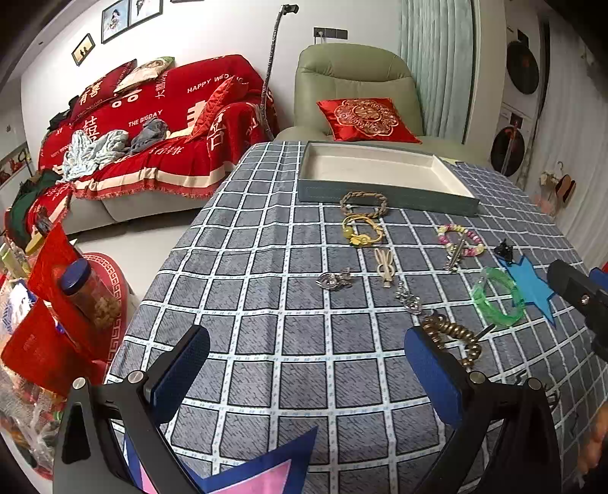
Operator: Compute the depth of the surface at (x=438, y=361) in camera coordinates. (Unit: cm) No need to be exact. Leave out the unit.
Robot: 7
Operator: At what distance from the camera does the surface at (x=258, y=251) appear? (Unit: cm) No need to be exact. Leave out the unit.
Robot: 26
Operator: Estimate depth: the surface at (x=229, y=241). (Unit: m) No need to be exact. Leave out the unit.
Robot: 0.27
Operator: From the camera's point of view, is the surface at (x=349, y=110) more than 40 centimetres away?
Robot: yes
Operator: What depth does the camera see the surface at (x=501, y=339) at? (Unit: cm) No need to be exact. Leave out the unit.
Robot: 16
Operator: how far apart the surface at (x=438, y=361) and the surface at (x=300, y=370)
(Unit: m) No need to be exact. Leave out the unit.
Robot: 0.11
